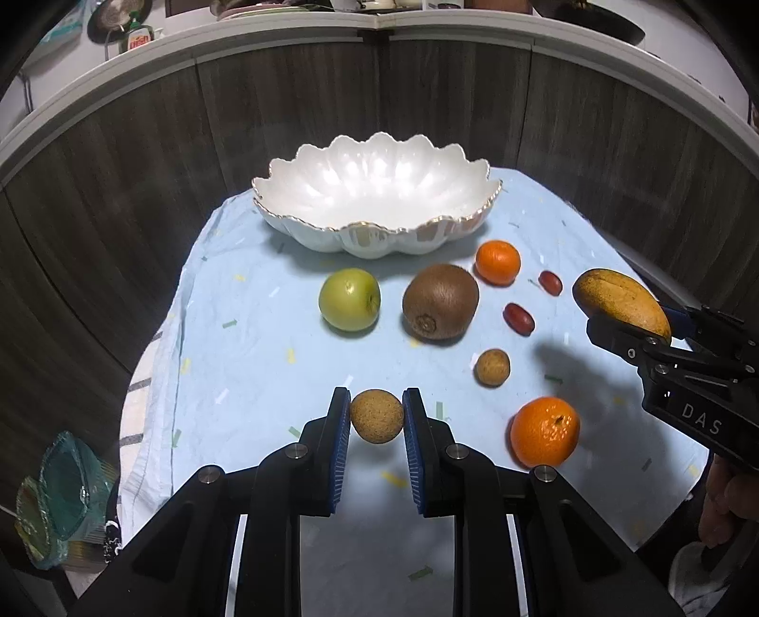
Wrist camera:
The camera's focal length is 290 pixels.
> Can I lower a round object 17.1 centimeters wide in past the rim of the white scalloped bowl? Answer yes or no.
Yes.
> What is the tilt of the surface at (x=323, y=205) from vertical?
76°.
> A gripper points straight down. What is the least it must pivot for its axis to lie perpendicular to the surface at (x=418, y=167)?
55°.
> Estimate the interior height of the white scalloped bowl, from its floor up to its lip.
6.2 centimeters.
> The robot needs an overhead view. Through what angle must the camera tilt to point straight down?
42°.
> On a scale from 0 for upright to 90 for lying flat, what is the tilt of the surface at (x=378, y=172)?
47°.
